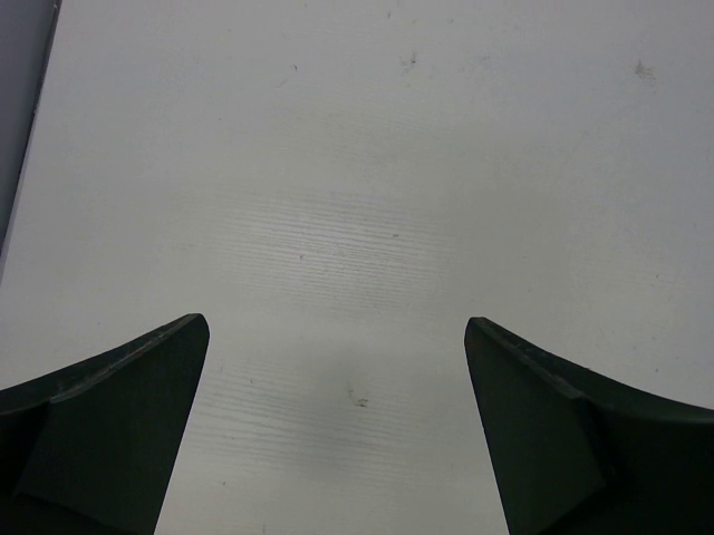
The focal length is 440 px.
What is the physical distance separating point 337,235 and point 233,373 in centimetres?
13.1

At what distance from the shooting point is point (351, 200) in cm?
34.0

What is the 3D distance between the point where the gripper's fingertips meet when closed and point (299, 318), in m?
0.185

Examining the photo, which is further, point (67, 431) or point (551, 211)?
point (551, 211)

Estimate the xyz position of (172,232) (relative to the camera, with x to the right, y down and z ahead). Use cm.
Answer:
(-13.8, -3.3, 33.4)

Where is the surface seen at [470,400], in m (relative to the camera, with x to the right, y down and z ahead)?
(0.089, 0.095, 0.329)

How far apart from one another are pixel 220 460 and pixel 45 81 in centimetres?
32.6

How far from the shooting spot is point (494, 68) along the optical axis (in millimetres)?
353

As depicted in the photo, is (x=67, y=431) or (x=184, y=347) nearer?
(x=67, y=431)

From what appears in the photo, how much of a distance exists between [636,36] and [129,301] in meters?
0.463

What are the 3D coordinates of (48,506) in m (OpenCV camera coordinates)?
(-0.052, 0.040, 0.074)

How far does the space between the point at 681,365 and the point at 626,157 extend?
17.0 centimetres

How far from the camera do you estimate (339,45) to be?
0.351 meters

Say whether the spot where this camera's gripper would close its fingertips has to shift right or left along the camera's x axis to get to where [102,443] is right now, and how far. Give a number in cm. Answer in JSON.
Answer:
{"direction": "left", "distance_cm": 4.6}

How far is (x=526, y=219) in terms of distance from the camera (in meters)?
0.343

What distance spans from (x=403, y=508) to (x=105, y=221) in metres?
0.314

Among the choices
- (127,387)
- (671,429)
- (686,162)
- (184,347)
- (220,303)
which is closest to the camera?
(671,429)

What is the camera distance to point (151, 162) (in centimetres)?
33.8

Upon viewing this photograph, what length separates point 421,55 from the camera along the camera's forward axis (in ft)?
1.155

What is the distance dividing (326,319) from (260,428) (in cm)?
9.5

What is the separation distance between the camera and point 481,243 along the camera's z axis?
0.340 m

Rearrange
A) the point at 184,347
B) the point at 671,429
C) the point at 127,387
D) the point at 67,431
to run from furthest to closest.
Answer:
1. the point at 184,347
2. the point at 127,387
3. the point at 67,431
4. the point at 671,429

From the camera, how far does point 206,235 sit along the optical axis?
0.334m

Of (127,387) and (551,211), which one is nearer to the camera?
(127,387)

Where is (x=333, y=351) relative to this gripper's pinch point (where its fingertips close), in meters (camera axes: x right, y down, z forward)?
(-0.009, 0.041, 0.180)

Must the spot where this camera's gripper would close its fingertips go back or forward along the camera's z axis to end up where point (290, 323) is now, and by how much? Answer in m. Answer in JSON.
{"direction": "forward", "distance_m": 0.181}

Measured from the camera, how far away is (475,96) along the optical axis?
351mm
